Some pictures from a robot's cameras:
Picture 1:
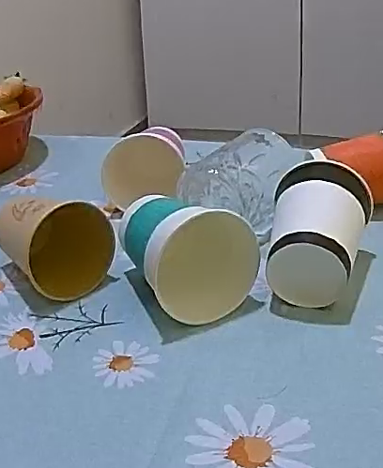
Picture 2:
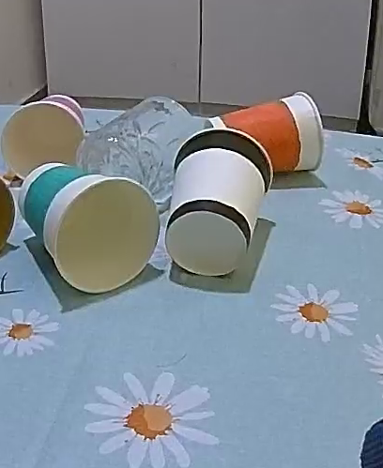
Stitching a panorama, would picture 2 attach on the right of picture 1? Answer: yes
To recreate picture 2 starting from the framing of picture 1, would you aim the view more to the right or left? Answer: right
